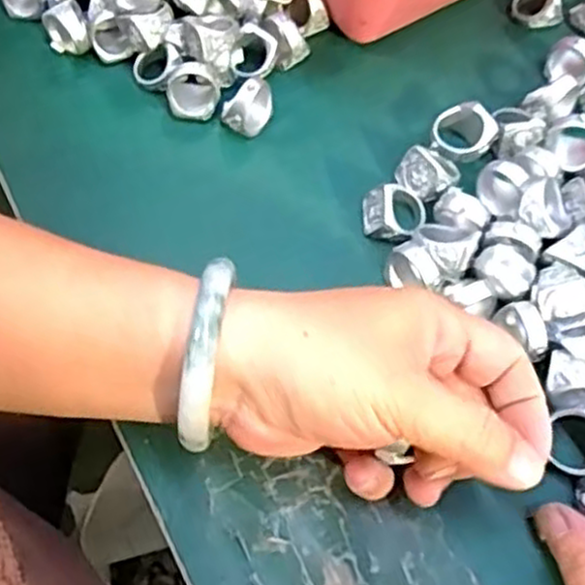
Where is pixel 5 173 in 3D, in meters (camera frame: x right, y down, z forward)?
(-0.143, -0.059, 0.359)

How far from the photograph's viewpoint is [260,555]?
298mm

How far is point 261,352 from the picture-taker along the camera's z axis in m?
0.249

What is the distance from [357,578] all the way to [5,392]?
0.149 m

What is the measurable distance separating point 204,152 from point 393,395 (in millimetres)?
178

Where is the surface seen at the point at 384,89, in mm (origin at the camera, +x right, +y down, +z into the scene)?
(46, -106, 393)

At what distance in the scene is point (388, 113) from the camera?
0.388 m

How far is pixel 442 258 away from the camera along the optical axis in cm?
33.3

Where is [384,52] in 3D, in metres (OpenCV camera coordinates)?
(0.047, -0.129, 0.405)

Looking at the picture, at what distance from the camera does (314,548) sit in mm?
300

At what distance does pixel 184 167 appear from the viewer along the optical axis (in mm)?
366

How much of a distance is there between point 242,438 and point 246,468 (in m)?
0.045

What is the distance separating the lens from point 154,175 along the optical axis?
36.2 centimetres

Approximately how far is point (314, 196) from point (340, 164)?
23 mm

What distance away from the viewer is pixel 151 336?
0.840 feet

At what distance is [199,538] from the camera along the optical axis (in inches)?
11.78
